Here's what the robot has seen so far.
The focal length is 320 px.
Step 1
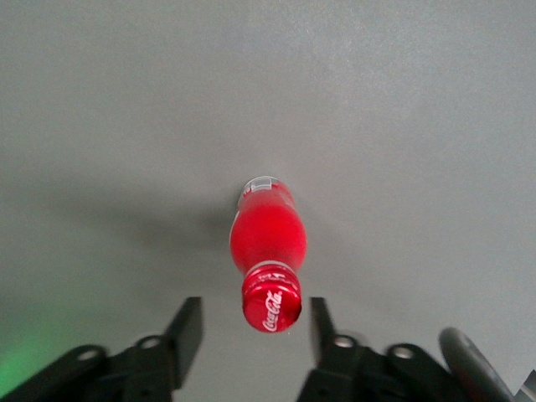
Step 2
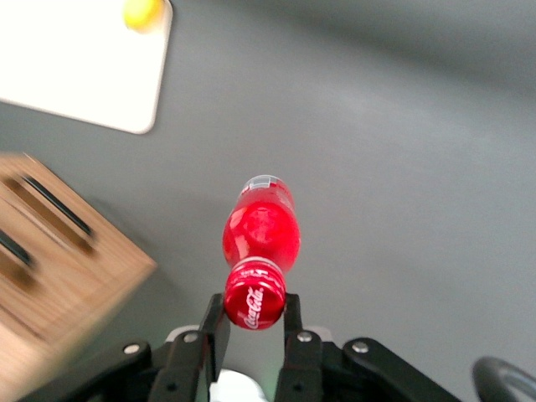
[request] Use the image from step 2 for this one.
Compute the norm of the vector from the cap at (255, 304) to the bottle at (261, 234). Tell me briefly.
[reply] My estimate is 5.1 cm.
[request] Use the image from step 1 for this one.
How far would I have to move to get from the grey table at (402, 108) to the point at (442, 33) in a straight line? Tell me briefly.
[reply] Best guess: 7.2 cm.
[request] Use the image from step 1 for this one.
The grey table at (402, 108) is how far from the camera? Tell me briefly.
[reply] 30.4 cm.
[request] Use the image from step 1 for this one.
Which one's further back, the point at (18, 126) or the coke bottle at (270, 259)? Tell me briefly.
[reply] It would be the point at (18, 126).
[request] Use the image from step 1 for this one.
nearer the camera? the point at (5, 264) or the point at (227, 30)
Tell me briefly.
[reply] The point at (227, 30) is closest.
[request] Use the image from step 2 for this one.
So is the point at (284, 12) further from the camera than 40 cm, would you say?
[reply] Yes.
